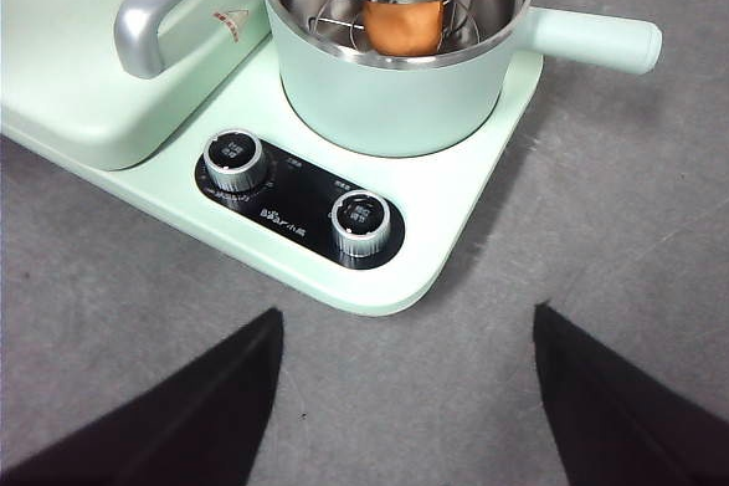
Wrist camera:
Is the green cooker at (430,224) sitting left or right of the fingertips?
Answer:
right
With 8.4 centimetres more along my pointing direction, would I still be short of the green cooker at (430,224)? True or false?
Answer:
True
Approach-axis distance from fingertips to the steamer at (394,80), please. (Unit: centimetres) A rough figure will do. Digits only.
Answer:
19
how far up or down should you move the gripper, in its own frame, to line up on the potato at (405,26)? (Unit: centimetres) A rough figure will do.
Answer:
up by 4
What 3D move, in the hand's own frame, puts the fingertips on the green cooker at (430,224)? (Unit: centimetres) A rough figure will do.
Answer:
right by 1, down by 7 and forward by 20
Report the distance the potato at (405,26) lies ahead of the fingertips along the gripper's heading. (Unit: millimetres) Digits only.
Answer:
235
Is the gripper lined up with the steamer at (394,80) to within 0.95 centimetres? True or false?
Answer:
False
